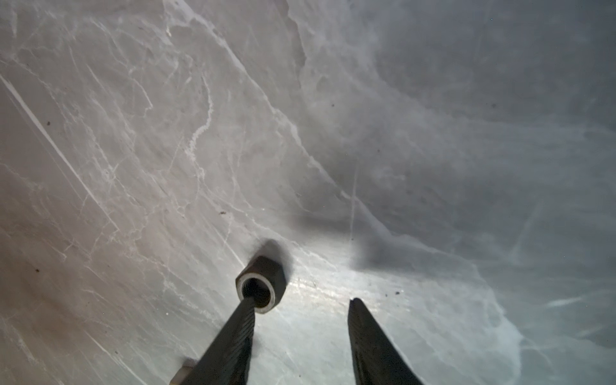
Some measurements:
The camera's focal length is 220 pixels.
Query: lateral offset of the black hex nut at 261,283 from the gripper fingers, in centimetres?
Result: 2.1 cm to the left or so.
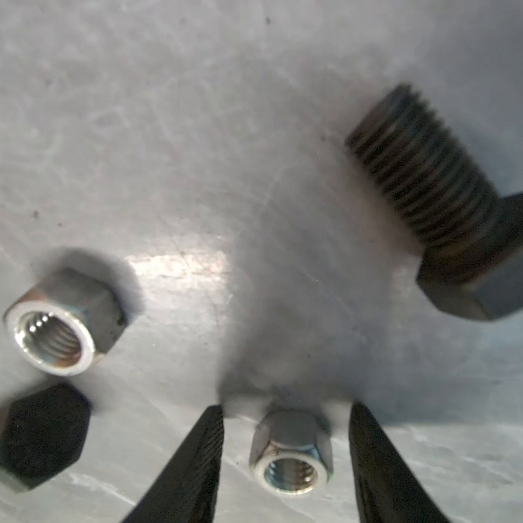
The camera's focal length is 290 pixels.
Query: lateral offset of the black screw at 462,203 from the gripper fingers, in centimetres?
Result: 3.1 cm to the right or so.
